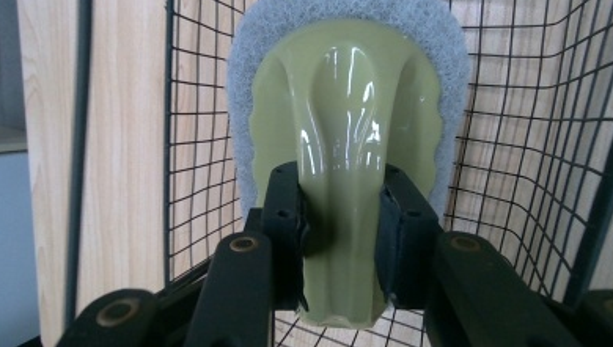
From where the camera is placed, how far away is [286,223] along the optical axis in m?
0.074

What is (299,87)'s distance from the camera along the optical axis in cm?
8.6

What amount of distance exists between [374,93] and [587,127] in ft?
0.414

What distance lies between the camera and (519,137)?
0.526 feet

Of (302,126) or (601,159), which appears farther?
(601,159)

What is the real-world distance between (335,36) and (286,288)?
62mm

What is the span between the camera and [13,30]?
1.237 m

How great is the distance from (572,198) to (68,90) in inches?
13.94

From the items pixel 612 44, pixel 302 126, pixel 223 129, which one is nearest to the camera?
pixel 302 126

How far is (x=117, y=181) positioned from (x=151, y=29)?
0.410 ft

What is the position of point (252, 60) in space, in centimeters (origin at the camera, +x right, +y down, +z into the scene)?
(-1.7, -3.6, 10.9)

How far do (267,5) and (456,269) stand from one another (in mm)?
85

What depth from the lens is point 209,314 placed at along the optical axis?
0.054 m

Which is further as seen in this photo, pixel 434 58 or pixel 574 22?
pixel 574 22

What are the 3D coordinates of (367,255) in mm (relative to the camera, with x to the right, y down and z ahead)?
(16, 21, 89)

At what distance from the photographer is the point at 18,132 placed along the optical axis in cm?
126.0

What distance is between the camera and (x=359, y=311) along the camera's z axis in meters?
0.091

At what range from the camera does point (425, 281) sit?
0.078 metres

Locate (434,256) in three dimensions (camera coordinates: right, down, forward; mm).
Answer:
(27, 17, 72)

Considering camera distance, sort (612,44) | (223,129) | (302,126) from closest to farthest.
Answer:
1. (302,126)
2. (612,44)
3. (223,129)

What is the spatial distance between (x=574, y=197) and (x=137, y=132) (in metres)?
0.274

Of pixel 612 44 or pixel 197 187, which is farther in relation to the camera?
pixel 197 187

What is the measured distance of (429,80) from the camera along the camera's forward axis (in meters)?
0.093
